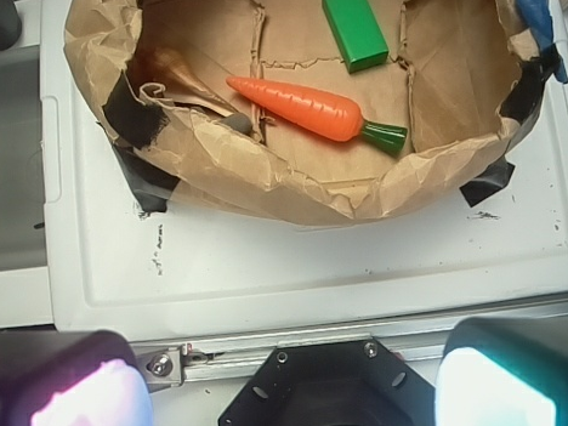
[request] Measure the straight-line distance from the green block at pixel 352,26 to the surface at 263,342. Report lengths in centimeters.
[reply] 23.8 centimeters
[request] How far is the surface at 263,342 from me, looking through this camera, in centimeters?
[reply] 28.6 centimeters
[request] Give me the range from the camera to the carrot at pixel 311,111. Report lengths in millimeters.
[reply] 272 millimeters
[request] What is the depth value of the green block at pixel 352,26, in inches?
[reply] 11.3 inches
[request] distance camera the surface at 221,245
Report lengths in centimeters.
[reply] 29.3 centimeters
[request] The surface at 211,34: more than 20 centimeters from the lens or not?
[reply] yes
